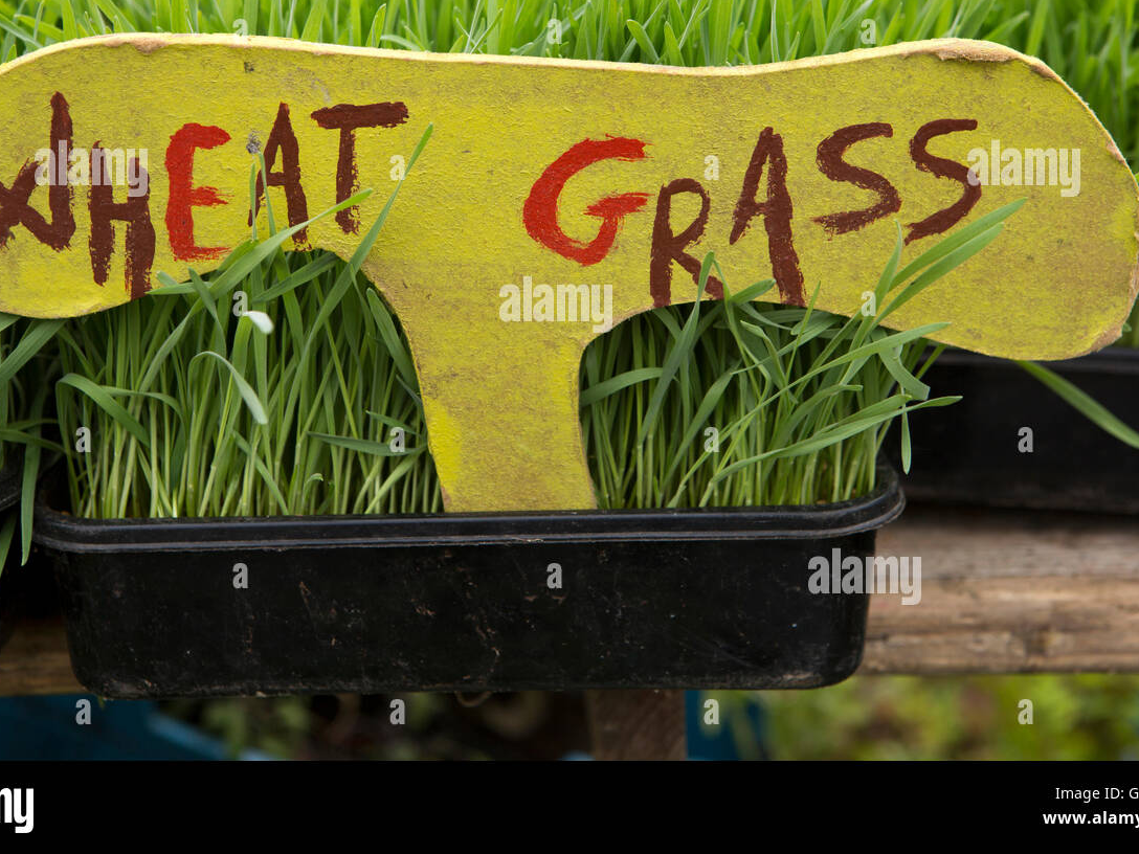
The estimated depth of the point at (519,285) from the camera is 17.1 in.
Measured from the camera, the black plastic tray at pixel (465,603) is 17.8 in away.
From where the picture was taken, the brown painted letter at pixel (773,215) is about 17.1 in away.
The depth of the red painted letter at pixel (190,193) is 16.8 in.
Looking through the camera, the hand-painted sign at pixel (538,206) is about 17.0 in away.
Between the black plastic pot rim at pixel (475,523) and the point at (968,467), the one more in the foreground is the black plastic pot rim at pixel (475,523).
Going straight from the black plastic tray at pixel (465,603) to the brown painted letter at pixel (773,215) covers 5.4 in.
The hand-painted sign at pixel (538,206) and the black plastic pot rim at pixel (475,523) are 3.5 in apart.
